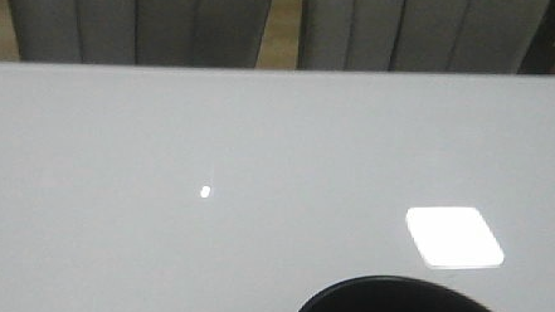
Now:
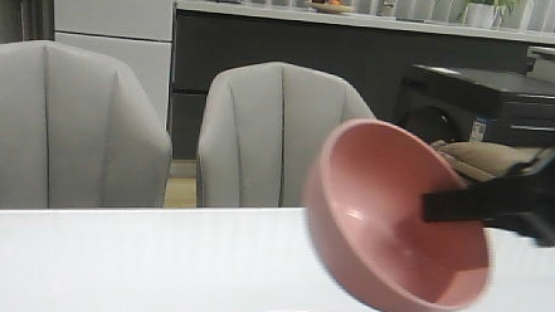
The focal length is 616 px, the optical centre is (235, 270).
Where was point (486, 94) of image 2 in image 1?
out of view
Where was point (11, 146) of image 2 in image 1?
out of view
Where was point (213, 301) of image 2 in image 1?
[306, 215]
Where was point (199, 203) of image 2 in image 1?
[301, 50]
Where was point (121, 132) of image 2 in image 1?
out of view
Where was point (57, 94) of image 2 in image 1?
out of view
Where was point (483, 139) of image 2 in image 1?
out of view
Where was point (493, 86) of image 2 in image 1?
out of view
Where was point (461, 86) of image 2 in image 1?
out of view
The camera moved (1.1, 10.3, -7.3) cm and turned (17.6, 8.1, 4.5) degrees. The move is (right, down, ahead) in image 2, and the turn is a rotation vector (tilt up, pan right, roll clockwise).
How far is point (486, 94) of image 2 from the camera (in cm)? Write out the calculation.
Same point in image 1: out of view, so can't triangulate
Estimated depth ≈ 198.5 cm
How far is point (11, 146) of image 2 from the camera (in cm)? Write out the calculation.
Same point in image 1: out of view, so can't triangulate
Estimated depth ≈ 126.5 cm
